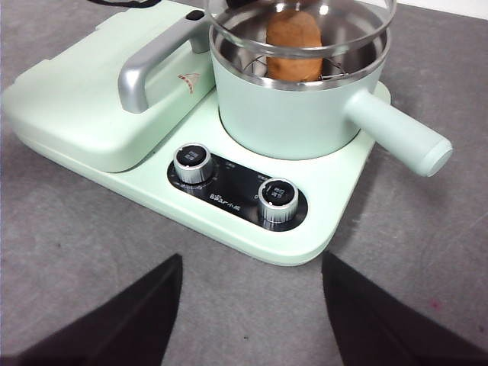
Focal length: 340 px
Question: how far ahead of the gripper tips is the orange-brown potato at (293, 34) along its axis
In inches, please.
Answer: Around 9.1 in forward.

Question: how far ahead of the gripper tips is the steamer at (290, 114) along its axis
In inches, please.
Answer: Around 7.1 in forward.

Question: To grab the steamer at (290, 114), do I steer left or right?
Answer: I'd say right.

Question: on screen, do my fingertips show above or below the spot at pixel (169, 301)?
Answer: In the photo, the fingertips are above the spot at pixel (169, 301).

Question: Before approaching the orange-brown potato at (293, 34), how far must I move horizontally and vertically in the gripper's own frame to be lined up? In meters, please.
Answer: It's 0.039 m to the right and 0.083 m up in the gripper's frame.

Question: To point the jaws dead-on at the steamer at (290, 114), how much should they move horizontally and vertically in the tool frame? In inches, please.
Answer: In gripper coordinates, pointing the fingers straight at the steamer at (290, 114) calls for a shift of 1.3 in to the right and 0.8 in up.

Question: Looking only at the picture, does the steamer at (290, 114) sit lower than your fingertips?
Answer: No.

